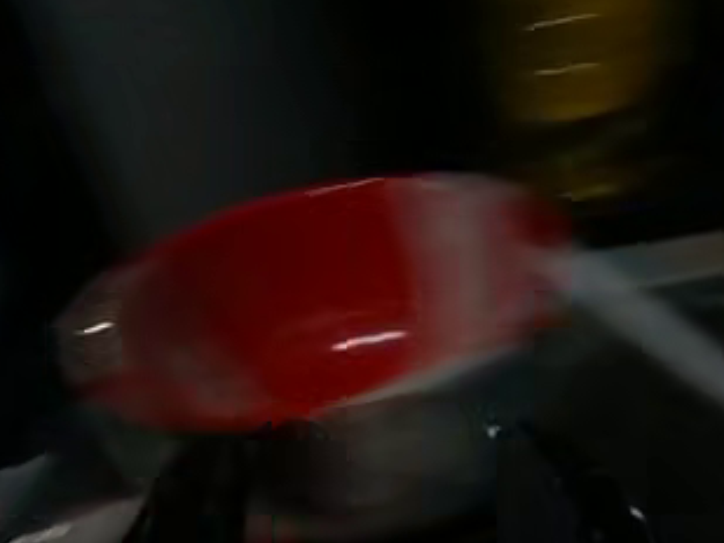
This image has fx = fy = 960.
Query: Could you tell me how far apart the red bowl @ x=319, y=296 and the point at x=310, y=195 really are in cm?
Result: Approximately 3 centimeters
Query: Does the camera see the red bowl @ x=319, y=296 at a greater distance than the point at x=343, y=420?
Result: Yes
Query: How do the point at x=139, y=55 and the point at x=99, y=424 compare, which is closer to the camera?
Result: The point at x=99, y=424
